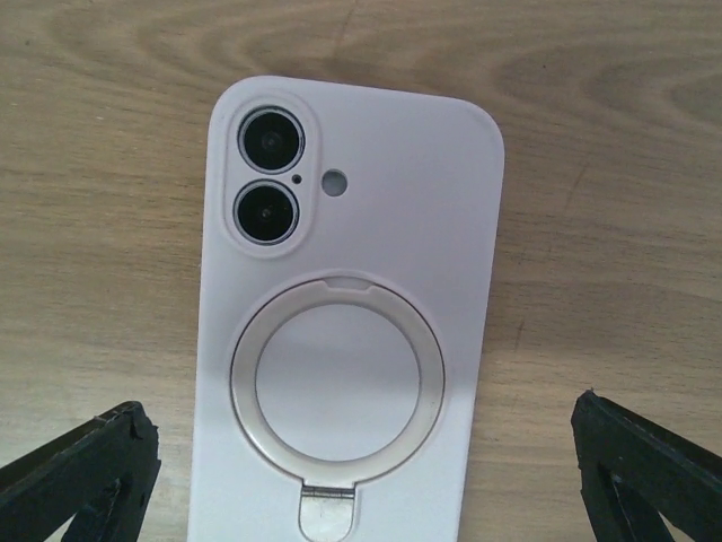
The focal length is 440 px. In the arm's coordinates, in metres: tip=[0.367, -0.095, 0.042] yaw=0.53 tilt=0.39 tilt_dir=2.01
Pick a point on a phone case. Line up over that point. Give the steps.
Phone case: at (342, 330)
Going straight down, the gripper lands at: (361, 390)
Error right in the image: about -0.005 m
Error up in the image: about 0.016 m
Image right, in the arm's axes = (cos(yaw), sin(yaw)) = (cos(0.53), sin(0.53)) = (0.863, 0.506)
Image up, in the arm's axes = (-sin(yaw), cos(yaw)) = (-0.506, 0.863)
Move = error right * image right + error up * image up = -0.005 * (0.863, 0.506) + 0.016 * (-0.506, 0.863) = (-0.012, 0.011) m
Goal = tip + move = (0.367, -0.095) + (-0.012, 0.011) = (0.355, -0.084) m
Length of the move = sqrt((-0.012)^2 + 0.011^2) = 0.016 m
Lined up to begin with (within 0.02 m)? 0.016 < 0.02, so yes
